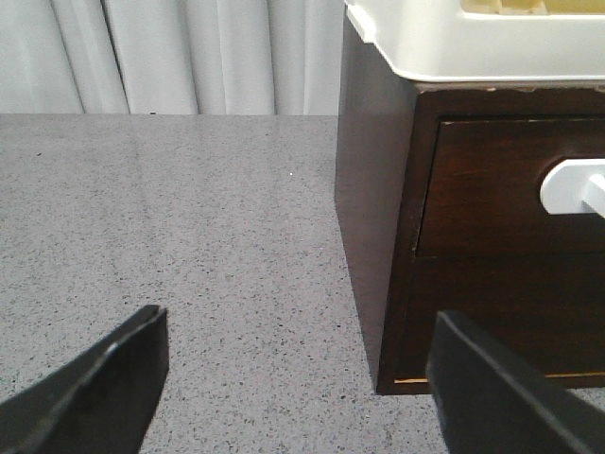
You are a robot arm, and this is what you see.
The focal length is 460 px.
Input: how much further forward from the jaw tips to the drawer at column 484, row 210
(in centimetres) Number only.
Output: 12.4
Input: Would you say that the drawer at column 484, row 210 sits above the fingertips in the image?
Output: yes
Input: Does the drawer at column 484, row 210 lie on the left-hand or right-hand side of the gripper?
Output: right
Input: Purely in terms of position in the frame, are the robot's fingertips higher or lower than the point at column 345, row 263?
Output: lower
